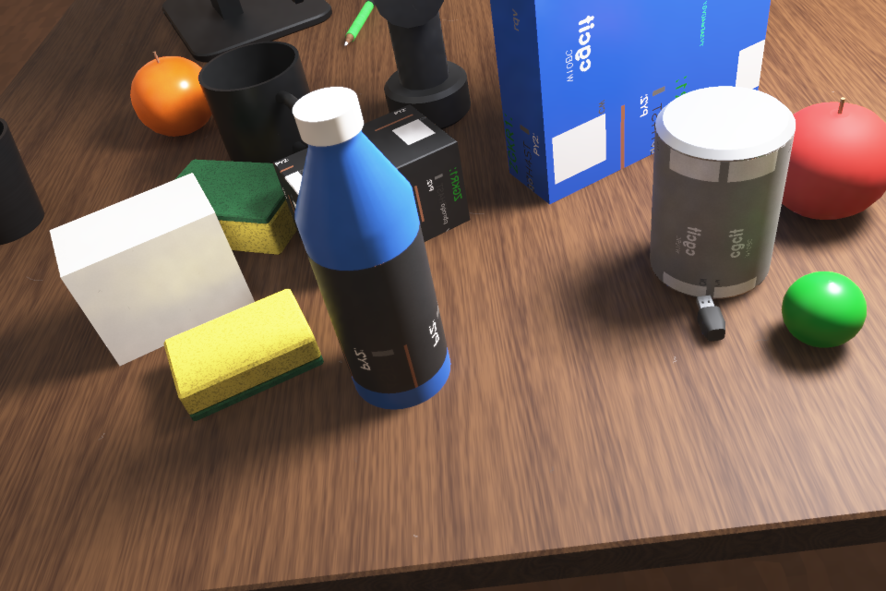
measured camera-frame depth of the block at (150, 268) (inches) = 19.1
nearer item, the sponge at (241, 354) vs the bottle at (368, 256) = bottle
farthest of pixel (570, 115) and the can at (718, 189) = pixel (570, 115)
